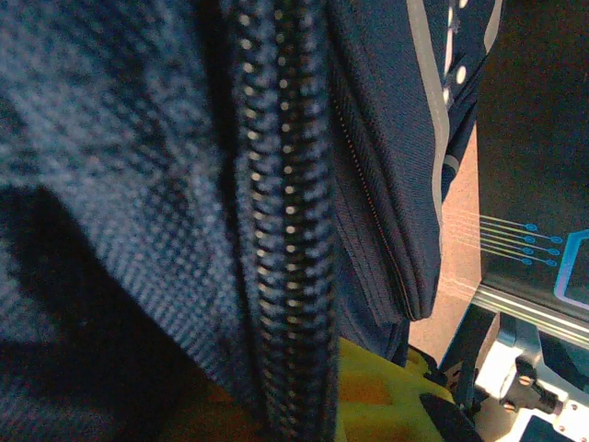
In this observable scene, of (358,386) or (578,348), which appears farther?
(578,348)

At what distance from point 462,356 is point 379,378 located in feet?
2.85

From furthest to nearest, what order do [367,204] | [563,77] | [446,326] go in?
1. [446,326]
2. [563,77]
3. [367,204]

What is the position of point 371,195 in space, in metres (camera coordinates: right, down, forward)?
(0.028, -0.009, 0.132)

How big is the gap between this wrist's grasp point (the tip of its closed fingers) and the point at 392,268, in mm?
74

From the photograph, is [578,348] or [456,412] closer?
[456,412]

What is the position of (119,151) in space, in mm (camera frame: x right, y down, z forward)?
(-25, -10, 50)

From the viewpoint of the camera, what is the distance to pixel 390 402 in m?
0.06

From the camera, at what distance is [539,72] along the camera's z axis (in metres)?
0.42

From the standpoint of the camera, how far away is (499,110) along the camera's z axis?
0.49m

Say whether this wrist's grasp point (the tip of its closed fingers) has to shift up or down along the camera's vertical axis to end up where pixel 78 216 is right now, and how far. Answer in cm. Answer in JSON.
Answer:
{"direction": "up", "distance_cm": 3.5}

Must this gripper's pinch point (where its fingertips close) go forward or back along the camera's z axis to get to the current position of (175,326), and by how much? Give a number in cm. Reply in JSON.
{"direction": "back", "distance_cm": 3.2}

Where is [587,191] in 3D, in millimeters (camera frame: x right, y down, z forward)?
(418, -41, 505)

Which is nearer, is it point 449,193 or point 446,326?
point 449,193

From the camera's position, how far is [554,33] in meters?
0.39

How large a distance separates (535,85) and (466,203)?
0.21 m

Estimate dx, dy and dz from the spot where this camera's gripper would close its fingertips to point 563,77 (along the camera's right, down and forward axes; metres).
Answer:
(0.312, -0.200, 0.319)

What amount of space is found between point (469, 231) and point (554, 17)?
0.36 meters

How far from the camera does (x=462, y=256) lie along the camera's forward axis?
65.8cm

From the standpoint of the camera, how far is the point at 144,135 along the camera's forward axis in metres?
0.05

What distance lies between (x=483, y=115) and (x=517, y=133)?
5.2 cm

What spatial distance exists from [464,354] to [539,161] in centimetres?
49.0

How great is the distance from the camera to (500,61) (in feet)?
1.44

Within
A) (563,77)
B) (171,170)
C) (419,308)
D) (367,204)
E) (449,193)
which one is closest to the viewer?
(171,170)

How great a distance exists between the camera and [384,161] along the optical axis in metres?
0.12

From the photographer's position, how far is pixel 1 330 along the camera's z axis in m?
0.05

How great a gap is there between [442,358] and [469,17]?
697 millimetres
